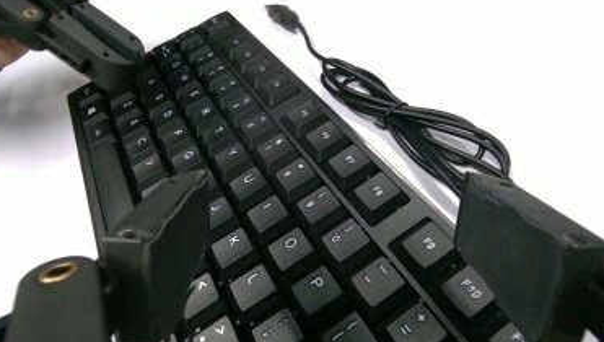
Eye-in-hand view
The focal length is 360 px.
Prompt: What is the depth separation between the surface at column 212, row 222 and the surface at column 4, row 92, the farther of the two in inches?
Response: 5.1

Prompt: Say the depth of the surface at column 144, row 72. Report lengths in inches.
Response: 9.1

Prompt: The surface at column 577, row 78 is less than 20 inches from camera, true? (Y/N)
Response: Y

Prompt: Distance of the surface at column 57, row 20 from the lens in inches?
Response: 6.5

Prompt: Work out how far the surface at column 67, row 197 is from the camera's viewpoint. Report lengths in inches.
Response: 7.8

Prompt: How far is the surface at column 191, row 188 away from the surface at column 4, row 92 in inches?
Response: 11.9

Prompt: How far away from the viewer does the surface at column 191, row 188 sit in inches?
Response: 3.1

